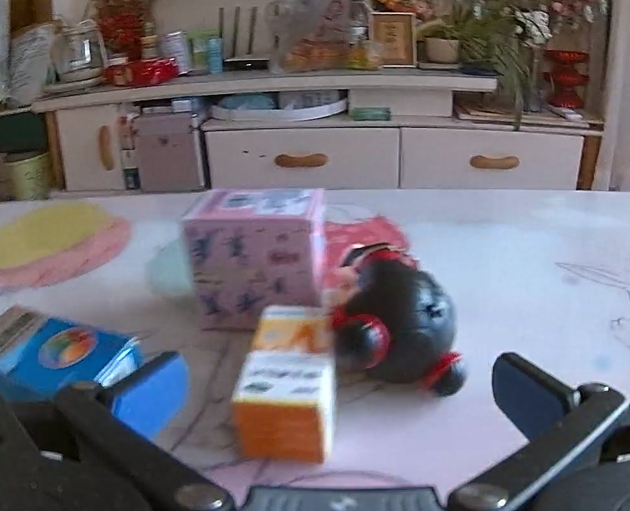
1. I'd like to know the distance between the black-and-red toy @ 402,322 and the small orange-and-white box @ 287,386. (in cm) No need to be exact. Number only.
5
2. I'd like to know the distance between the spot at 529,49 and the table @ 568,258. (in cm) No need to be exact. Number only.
105
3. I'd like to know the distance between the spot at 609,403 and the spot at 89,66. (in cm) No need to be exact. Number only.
148
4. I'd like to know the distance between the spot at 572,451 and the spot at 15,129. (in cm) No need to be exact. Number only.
162
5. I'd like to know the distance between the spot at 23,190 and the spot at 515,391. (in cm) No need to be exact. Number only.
161
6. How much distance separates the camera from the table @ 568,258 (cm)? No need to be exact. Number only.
29
